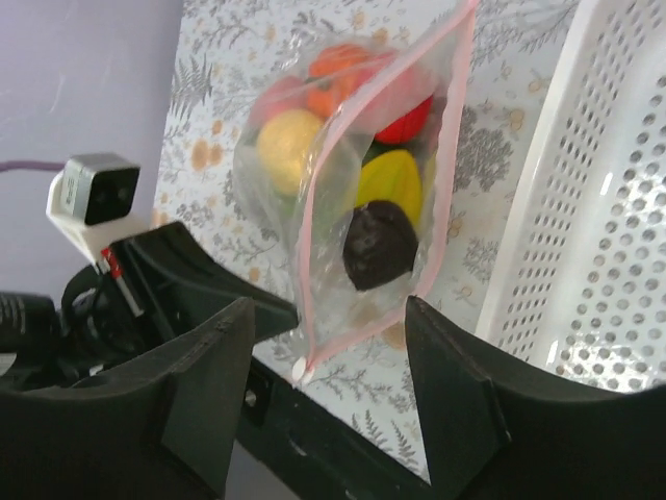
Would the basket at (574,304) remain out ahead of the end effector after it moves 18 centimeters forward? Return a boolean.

False

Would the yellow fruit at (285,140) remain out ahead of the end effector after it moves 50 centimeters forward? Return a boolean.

False

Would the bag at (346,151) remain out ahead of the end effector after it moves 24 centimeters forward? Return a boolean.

False

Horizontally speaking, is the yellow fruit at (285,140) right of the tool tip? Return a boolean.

False

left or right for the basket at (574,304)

right

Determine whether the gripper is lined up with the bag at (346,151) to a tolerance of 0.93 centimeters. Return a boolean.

False

